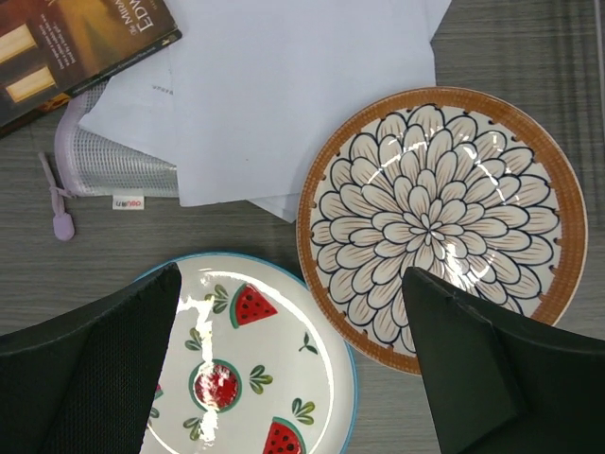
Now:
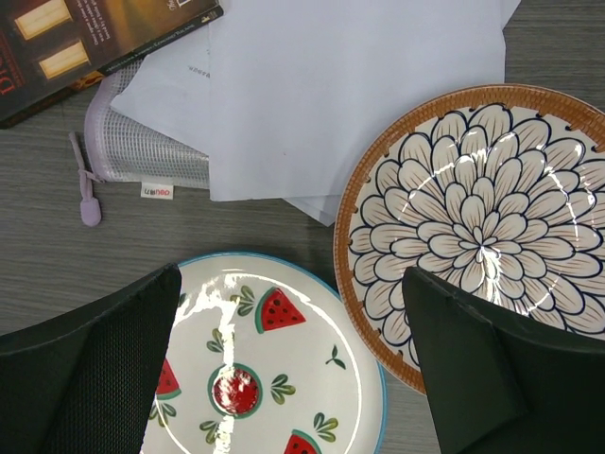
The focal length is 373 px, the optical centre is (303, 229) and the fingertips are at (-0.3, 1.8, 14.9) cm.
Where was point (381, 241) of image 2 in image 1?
[340, 233]
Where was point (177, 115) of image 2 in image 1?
[144, 130]
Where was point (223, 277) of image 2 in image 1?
[197, 278]
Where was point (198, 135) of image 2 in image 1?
[164, 147]
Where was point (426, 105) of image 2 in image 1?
[369, 108]
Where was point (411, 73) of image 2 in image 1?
[354, 81]
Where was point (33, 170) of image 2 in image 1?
[2, 191]
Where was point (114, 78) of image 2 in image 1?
[81, 99]
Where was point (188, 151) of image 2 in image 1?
[157, 163]
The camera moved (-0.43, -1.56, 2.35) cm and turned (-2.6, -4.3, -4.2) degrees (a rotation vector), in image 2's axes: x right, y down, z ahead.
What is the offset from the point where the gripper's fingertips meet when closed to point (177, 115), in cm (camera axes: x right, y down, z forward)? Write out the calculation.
Same point in image 1: (144, 130)
Lens distortion: small
With the camera's turn undone = (144, 130) rotated by (2.6, 4.3, 4.2) degrees = (182, 104)
Parallax in y = 104 - 115 = -11 px
Pixels from centre = 104 - 229 = -125 px
Depth = (focal length * move down - pixels from centre * move ahead) / parallax = (373 * (-1.56) - (-125) * 2.35) / (-11) = (-581.88 - (-293.75)) / (-11) = -288.13 / (-11) = 26.2 cm
Right of the camera = (x - centre x) * depth / focal length = (177 - 303) * 26.2 / 373 = -8.9 cm
Down from the camera = (y - centre y) * depth / focal length = (115 - 229) * 26.2 / 373 = -8.0 cm
From the fingertips = (right, down, depth) - fingertips = (-8.9, -8.0, 26.2) - (-0.3, 1.8, 14.9) = (-8.6, -9.8, 11.3) cm
Between the fingers? no
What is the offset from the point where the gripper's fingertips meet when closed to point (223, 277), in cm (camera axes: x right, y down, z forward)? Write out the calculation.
Same point in image 1: (197, 278)
Lens distortion: small
With the camera's turn undone = (197, 278) rotated by (2.6, 4.3, 4.2) degrees = (224, 253)
Parallax in y = 253 - 277 = -24 px
Pixels from centre = 253 - 229 = 24 px
Depth = (focal length * move down - pixels from centre * move ahead) / parallax = (373 * (-1.56) - 24 * 2.35) / (-24) = (-581.88 - 56.4) / (-24) = -638.28 / (-24) = 26.6 cm
Right of the camera = (x - centre x) * depth / focal length = (223 - 303) * 26.6 / 373 = -5.7 cm
Down from the camera = (y - centre y) * depth / focal length = (277 - 229) * 26.6 / 373 = 3.4 cm
From the fingertips = (right, down, depth) - fingertips = (-5.7, 3.4, 26.6) - (-0.3, 1.8, 14.9) = (-5.4, 1.6, 11.7) cm
Between the fingers? no
